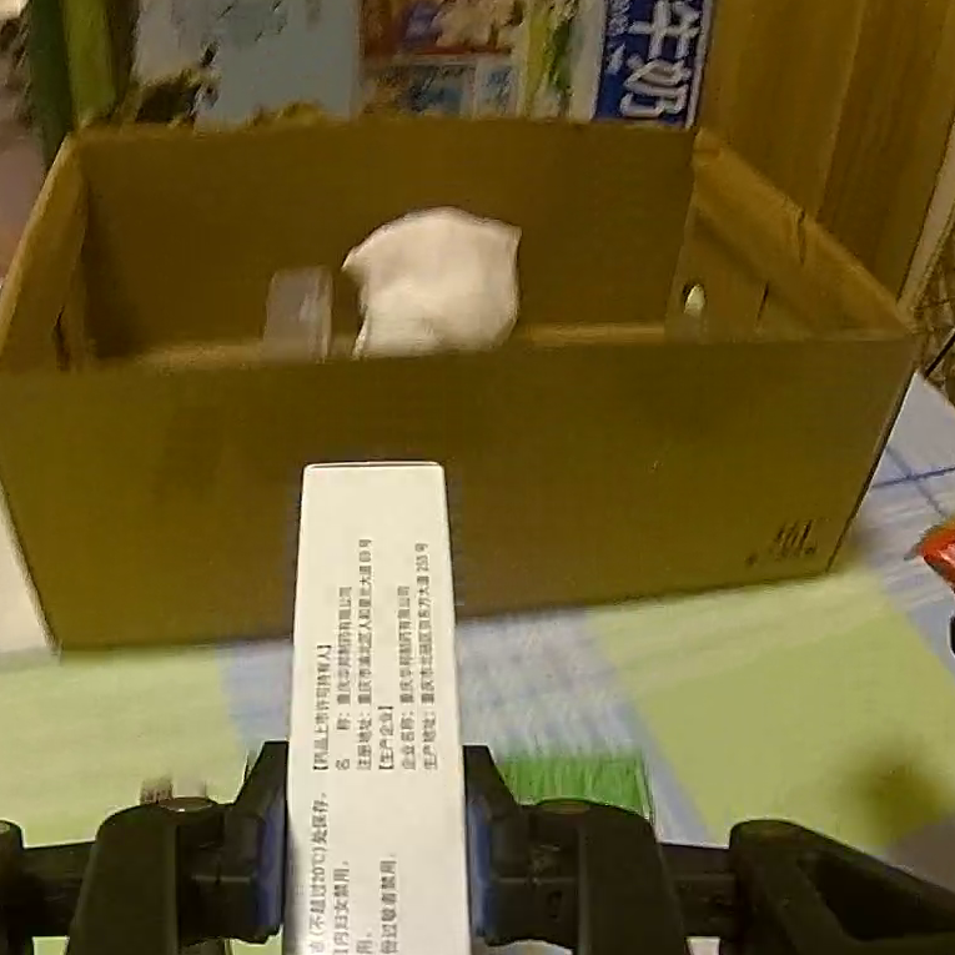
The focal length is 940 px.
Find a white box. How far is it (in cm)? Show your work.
Location: (373, 694)
Opposite edges: (289, 743), (461, 740)
Apparent size = sqrt((461 - 289)**2 + (743 - 740)**2) = 172 px
Physical size ~ 2.6 cm
Distance from the camera = focal length * physical size / apparent size = 940 * 2.6 / 172 = 14.2 cm
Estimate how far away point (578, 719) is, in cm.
34.2
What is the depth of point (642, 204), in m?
0.480
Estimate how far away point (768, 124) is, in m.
0.811
